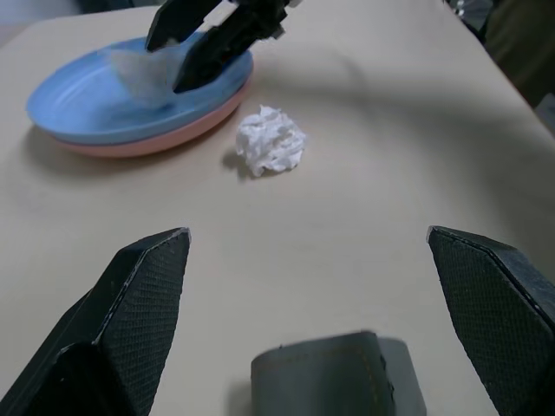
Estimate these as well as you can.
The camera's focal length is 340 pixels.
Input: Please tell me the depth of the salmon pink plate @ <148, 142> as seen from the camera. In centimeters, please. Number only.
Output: 24.4
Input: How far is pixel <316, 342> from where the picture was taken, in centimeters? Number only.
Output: 13.0
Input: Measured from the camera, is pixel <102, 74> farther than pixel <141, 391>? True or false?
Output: True.
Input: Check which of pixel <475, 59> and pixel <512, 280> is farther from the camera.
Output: pixel <475, 59>
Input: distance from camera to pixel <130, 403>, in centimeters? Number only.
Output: 6.3
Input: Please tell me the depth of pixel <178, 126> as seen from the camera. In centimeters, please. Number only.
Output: 24.7
